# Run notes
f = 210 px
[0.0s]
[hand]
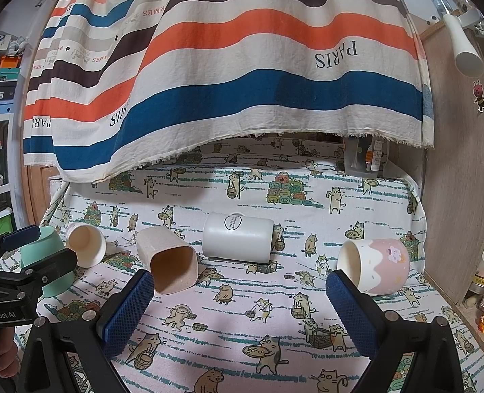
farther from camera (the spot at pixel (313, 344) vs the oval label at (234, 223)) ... oval label at (234, 223)
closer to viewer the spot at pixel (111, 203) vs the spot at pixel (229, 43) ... spot at pixel (229, 43)
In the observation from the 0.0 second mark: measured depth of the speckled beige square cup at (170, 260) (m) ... 0.307
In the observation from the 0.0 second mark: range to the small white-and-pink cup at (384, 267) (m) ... 0.204
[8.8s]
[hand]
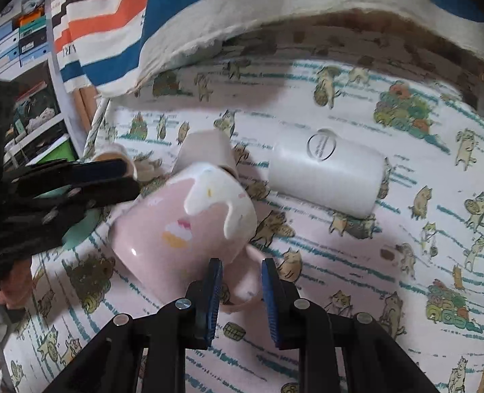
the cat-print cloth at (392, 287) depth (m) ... 0.136
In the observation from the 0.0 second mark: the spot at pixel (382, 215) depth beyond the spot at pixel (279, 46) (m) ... 0.058
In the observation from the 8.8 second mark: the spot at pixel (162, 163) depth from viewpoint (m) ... 0.339
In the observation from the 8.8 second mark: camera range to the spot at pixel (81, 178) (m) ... 0.134
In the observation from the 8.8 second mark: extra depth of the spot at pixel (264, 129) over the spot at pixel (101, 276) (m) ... 0.117
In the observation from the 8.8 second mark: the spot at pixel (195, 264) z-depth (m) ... 0.114
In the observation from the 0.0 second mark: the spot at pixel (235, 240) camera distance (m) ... 0.318
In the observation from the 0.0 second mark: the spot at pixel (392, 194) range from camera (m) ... 0.341
